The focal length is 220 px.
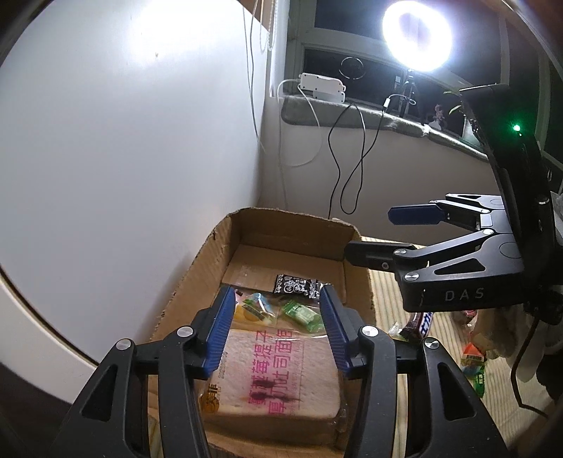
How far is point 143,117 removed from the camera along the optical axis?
132 millimetres

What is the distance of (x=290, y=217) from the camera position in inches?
11.19

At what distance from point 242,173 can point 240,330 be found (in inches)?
14.55

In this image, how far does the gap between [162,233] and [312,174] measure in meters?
0.518

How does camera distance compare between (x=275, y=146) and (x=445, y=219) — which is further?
(x=275, y=146)

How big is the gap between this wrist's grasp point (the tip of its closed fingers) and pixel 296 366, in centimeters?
7.3

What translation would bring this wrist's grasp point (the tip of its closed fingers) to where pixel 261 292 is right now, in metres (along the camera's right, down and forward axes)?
(-0.019, 0.035, 0.120)

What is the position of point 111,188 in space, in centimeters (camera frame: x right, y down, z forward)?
(-11.9, -3.2, 11.9)

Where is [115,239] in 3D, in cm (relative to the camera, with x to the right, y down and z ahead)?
(-12.3, 0.4, 13.2)

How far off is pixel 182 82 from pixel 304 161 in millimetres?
481

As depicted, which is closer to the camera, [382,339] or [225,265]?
[382,339]

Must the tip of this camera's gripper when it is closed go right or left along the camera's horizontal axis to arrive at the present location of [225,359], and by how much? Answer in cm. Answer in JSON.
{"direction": "left", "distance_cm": 4.1}

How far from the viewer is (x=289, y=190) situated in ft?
2.206

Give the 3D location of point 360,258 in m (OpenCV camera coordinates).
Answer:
(0.056, 0.017, 0.139)

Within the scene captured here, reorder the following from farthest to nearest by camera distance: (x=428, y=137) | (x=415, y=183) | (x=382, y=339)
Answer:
1. (x=415, y=183)
2. (x=428, y=137)
3. (x=382, y=339)

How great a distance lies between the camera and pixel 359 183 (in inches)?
24.06

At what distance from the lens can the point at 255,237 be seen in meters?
0.311

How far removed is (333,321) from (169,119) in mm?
214

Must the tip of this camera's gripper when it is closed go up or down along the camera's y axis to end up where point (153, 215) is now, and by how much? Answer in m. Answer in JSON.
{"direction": "up", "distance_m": 0.052}

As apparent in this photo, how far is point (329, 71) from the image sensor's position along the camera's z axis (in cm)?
136.0

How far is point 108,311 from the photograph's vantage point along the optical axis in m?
0.123

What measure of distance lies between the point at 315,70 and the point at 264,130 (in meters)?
1.332

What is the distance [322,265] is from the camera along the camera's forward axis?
29.3 centimetres

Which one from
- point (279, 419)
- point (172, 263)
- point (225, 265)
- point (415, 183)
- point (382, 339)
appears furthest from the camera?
point (415, 183)

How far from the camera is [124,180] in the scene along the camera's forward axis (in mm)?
132

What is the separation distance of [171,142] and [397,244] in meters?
0.215

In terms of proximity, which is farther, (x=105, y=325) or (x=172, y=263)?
(x=172, y=263)
